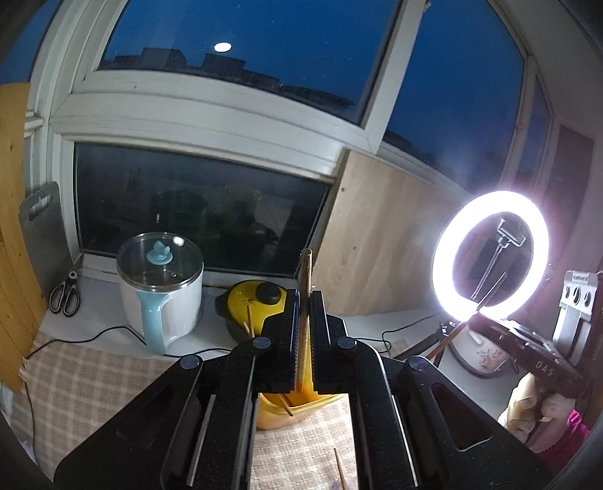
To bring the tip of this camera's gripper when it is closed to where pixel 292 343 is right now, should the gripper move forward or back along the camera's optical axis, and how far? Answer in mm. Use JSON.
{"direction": "back", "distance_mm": 51}

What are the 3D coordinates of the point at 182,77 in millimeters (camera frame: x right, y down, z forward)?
(-208, -279, 291)

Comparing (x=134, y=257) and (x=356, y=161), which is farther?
(x=356, y=161)

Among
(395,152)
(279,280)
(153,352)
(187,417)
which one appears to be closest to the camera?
(187,417)

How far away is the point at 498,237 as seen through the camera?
294mm

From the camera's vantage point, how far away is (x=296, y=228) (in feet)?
1.95

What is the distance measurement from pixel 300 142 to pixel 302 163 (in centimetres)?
4.3

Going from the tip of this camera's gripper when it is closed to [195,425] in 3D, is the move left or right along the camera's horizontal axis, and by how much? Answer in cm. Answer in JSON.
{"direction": "left", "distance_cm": 3.1}

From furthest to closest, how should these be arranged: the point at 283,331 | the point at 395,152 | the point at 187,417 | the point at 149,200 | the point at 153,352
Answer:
the point at 395,152
the point at 149,200
the point at 153,352
the point at 283,331
the point at 187,417

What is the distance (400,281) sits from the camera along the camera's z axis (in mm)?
655

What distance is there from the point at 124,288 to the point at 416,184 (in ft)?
2.18

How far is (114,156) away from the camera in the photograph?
351mm

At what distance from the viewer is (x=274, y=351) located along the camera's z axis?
0.253ft

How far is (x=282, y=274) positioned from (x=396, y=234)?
0.34 meters

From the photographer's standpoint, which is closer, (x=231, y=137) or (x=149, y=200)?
(x=231, y=137)

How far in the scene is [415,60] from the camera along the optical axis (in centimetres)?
41.7

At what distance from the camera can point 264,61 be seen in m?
0.34

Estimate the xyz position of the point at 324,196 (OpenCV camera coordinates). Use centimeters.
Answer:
(5.5, -10.3, 56.9)

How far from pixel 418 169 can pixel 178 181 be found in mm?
636

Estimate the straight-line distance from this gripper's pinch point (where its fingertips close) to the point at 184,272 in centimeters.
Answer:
29.8

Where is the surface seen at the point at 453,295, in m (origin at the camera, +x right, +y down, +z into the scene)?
(0.278, 0.105, 0.354)

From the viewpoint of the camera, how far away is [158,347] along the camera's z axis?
0.29 m

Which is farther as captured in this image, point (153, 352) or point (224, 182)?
point (224, 182)

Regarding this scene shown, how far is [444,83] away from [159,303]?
85.2 centimetres

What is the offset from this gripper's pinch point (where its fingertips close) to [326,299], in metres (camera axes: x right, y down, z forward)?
(0.060, 0.117, 0.441)

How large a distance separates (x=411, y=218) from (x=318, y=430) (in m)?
0.54

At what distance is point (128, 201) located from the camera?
412 mm
